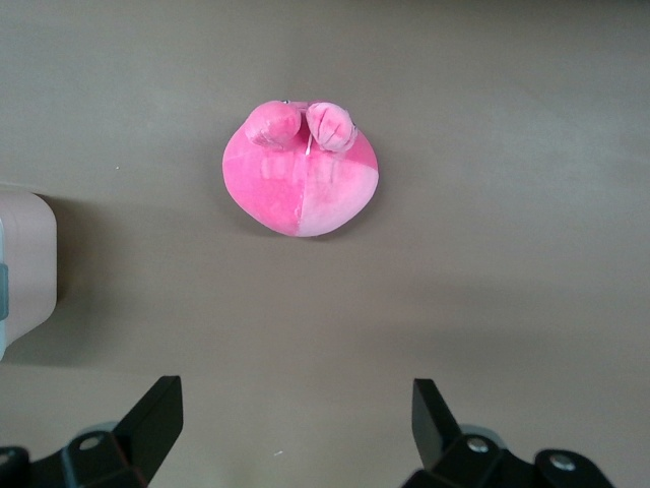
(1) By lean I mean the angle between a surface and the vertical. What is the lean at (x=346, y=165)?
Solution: about 50°
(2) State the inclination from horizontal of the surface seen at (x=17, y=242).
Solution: about 79°
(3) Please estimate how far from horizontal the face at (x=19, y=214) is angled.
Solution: about 78°
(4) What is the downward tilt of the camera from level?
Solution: about 81°
